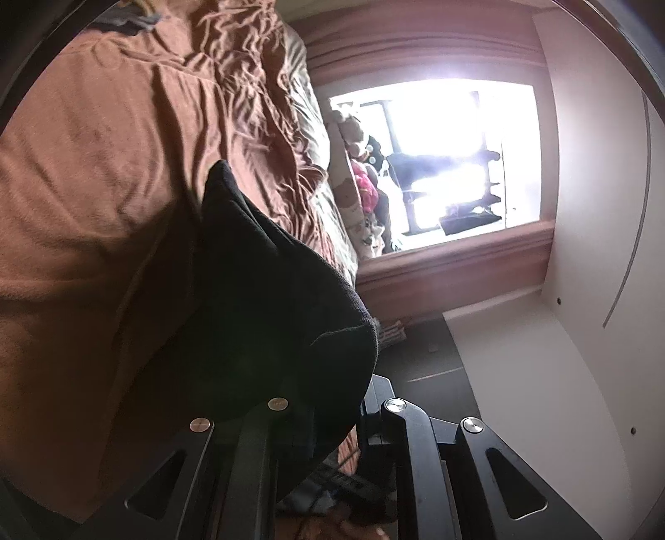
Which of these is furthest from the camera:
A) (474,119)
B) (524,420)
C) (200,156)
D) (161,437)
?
(474,119)

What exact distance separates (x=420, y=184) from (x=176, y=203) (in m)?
2.208

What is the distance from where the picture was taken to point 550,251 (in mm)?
1715

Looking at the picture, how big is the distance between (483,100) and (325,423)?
243.1 centimetres

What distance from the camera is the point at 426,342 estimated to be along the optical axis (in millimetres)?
2088

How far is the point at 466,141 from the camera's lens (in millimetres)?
1797

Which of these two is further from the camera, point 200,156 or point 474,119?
point 474,119

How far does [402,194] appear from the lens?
2.176 m

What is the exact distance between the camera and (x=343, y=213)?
174.9 centimetres

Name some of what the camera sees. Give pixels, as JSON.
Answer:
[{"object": "black garment", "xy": [266, 299]}, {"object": "bright window", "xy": [440, 158]}, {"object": "brown bedspread", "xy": [91, 175]}]

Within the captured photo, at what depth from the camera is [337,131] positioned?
140.9 cm

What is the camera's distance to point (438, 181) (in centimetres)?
201.4

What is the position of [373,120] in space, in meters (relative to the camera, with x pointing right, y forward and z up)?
(0.357, 1.940, 1.520)

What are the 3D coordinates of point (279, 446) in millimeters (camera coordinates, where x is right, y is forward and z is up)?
(-16, 65, -47)

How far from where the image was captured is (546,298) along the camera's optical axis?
1897 mm

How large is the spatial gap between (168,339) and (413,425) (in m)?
0.197

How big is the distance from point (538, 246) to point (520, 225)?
294 millimetres

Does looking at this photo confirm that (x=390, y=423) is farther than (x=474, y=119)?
No
